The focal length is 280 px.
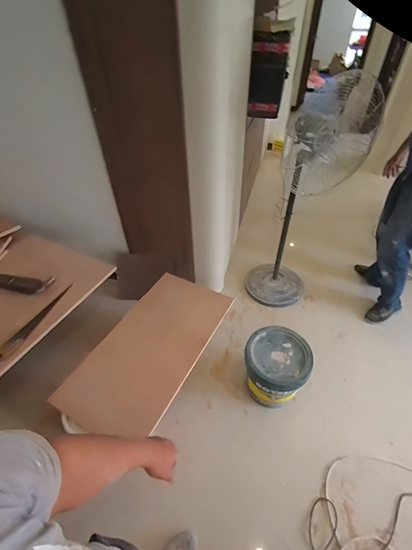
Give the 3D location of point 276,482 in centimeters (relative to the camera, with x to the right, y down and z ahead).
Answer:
(30.1, 88.4, 119.4)

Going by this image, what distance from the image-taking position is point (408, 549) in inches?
40.66

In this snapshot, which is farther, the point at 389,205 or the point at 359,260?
the point at 359,260

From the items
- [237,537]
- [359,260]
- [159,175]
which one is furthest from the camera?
[359,260]

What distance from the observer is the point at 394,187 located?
1487 millimetres

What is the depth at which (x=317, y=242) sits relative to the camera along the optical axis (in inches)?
82.80

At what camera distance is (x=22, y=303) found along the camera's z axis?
1377 millimetres

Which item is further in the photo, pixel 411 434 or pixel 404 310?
pixel 404 310

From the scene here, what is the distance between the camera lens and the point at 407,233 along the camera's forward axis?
143.6 centimetres

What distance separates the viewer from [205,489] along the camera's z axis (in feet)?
3.946

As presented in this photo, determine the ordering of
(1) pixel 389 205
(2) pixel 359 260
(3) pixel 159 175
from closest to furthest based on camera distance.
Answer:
(1) pixel 389 205, (3) pixel 159 175, (2) pixel 359 260

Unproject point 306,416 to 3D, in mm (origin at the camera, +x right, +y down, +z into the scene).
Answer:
(482, 680, 1343)

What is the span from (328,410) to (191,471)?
0.706 metres

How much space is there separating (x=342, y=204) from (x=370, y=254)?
1.311ft

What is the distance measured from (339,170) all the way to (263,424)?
1298 mm

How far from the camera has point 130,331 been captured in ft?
4.156

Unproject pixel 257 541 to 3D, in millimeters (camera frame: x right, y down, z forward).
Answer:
(197, 1022, 1073)

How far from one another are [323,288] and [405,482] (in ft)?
3.630

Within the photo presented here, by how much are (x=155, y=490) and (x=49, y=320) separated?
2.860 feet

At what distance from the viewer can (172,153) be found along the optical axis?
1677 millimetres

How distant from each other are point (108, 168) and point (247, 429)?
1.555 m

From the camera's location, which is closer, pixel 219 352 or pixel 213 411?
pixel 213 411

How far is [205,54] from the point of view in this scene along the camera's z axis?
1.031 metres
